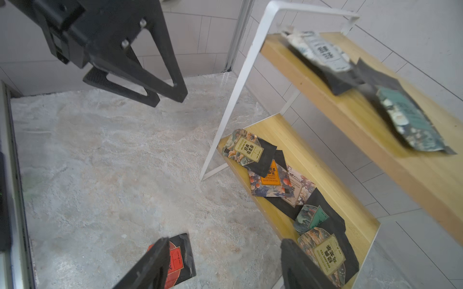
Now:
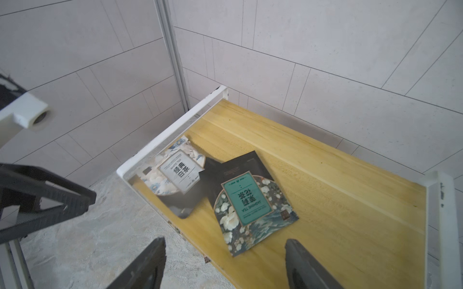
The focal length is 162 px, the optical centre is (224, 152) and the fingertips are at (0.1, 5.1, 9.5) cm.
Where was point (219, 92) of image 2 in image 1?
[347, 15]
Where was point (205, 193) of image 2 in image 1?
[355, 85]
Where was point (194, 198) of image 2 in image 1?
[345, 82]
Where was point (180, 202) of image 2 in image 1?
[332, 76]
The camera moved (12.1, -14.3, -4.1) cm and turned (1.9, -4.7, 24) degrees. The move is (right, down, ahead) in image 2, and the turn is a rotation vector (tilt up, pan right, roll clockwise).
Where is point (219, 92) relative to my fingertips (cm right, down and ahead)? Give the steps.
Match in image 1: (347, 15)
Lens distortion: small
Corrected for the turn = (347, 15) rotated by (-1.9, 4.7, -24) degrees = (296, -24)
Disparity in y = -24 - 92 = -116 px
Pixels from centre = -24 - 152 = -176 px
Depth = (focal length * move down - pixels from centre * move ahead) / disparity = (162 * (-14.3) - (-176) * (-4.1)) / (-116) = (-2316.6 - 721.6) / (-116) = -3038.2 / (-116) = 26.2 cm
Right of the camera: about -0.8 cm
Down from the camera: about -9.2 cm
Offset = (right, down, depth) - fingertips = (-0.8, -9.2, 26.2) - (0.1, 5.1, 9.5) = (-0.9, -14.3, 16.7) cm
Between the fingers? no
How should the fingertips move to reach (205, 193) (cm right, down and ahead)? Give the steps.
Match in image 1: (355, 85)
Lens distortion: small
Corrected for the turn = (355, 85) rotated by (-1.9, 4.7, -24) degrees = (335, 35)
Disparity in y = 35 - 193 = -158 px
Pixels from centre = 35 - 152 = -117 px
Depth = (focal length * move down - pixels from centre * move ahead) / disparity = (162 * (-14.3) - (-117) * (-4.1)) / (-158) = (-2316.6 - 479.7) / (-158) = -2796.3 / (-158) = 17.7 cm
Right of the camera: about -2.1 cm
Down from the camera: about 4.1 cm
Offset = (right, down, depth) - fingertips = (-2.1, 4.1, 17.7) - (0.1, 5.1, 9.5) = (-2.2, -1.0, 8.2) cm
Between the fingers? no
